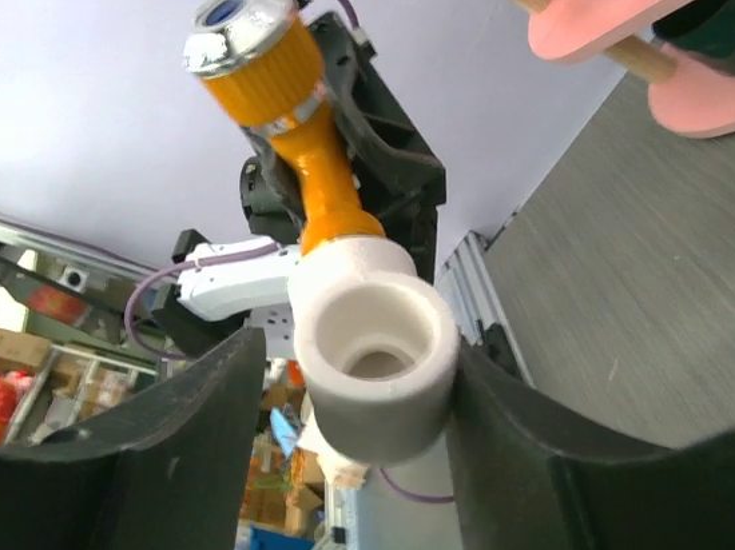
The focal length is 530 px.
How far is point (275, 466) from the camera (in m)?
3.27
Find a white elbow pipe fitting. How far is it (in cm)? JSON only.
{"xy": [376, 330], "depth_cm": 13.1}
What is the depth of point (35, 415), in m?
3.21
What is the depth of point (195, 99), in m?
0.70
